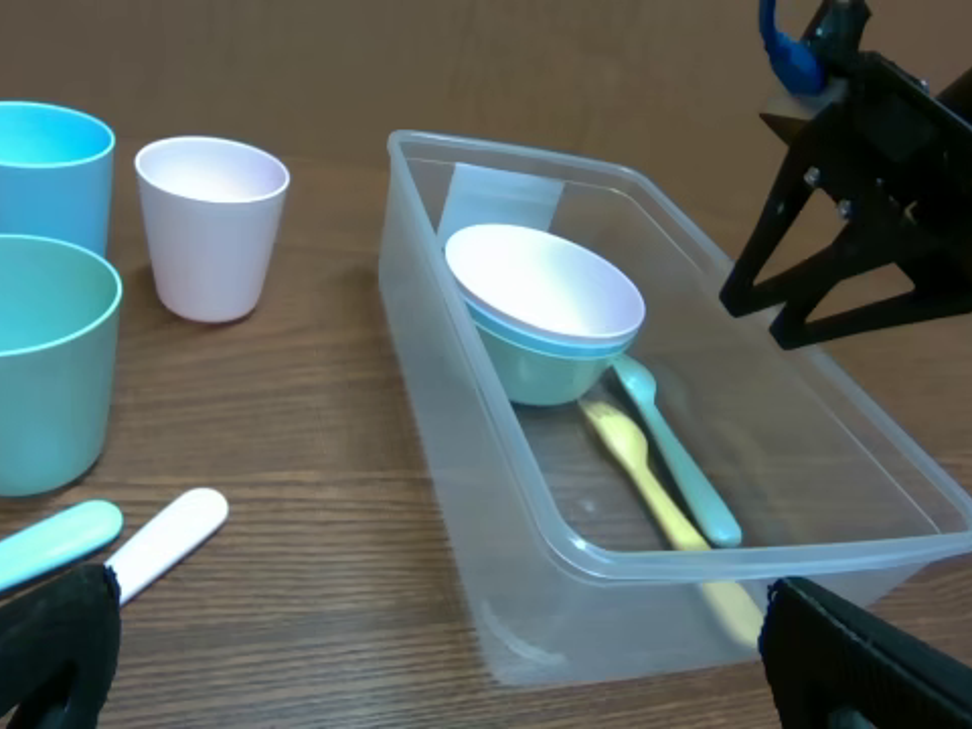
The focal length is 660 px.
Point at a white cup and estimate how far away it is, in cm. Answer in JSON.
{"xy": [211, 181], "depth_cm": 37.1}
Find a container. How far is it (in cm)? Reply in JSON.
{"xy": [590, 608], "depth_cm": 20.2}
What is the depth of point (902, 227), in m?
0.23
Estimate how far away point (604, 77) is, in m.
0.62
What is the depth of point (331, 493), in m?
0.30
